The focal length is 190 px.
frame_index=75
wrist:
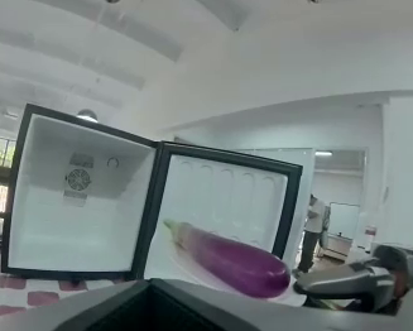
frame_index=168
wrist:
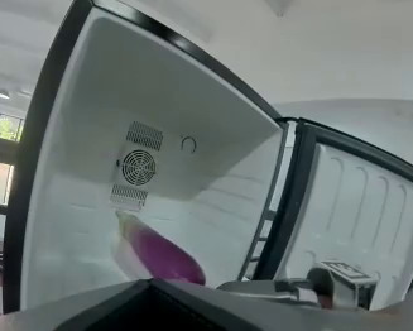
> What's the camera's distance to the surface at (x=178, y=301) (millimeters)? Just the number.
77
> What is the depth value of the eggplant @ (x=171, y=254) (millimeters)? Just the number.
174
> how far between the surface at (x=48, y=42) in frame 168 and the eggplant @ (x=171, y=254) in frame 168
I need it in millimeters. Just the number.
4901
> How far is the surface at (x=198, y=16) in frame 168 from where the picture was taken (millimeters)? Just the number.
2790
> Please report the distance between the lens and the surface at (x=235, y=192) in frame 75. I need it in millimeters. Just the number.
567
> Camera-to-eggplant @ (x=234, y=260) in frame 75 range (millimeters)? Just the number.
187
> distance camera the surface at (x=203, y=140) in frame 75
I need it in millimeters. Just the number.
4191
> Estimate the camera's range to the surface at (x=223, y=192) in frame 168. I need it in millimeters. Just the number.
466
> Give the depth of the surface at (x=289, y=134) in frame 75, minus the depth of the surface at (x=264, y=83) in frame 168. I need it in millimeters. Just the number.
646
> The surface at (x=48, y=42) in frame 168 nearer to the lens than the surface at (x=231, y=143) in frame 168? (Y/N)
N
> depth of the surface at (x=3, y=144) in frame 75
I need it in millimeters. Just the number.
3091
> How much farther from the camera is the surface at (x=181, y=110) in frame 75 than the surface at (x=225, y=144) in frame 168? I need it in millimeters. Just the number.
2911
